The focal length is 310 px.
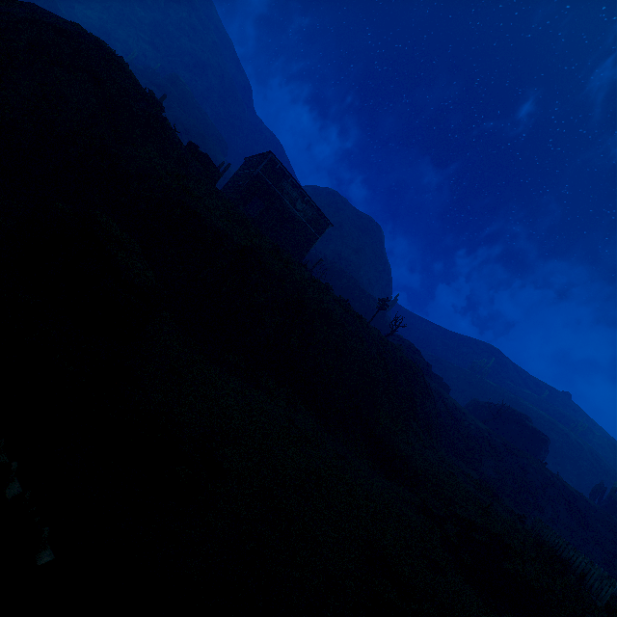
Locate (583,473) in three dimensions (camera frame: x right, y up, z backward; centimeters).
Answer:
(4609, -2768, -5166)

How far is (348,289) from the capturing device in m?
50.7

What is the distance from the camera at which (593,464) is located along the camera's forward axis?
176 feet

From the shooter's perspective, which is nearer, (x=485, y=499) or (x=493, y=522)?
(x=493, y=522)

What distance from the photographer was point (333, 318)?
1914 centimetres

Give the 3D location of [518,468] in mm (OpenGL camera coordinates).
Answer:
(20465, -15572, -30109)

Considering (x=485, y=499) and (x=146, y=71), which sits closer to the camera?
(x=485, y=499)

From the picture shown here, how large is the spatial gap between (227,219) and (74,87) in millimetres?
8204

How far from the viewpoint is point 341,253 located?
6475cm

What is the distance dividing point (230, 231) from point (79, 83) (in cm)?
860

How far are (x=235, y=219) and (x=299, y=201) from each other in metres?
16.2

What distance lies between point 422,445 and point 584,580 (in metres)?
7.99

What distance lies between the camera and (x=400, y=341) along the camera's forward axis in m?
44.1

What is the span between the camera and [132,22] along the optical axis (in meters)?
75.2

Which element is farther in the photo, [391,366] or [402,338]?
[402,338]

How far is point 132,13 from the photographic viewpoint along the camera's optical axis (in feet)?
249

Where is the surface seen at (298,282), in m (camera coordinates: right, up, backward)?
(-0.60, 1.51, -18.19)

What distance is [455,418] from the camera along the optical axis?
34250 mm

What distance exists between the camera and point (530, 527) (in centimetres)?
1529

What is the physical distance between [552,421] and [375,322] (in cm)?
4187

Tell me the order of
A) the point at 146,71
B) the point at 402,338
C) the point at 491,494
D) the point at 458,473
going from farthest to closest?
the point at 146,71 > the point at 402,338 > the point at 491,494 > the point at 458,473

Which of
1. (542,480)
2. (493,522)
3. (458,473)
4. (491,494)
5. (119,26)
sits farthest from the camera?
(119,26)

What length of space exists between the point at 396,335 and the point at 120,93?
134 feet
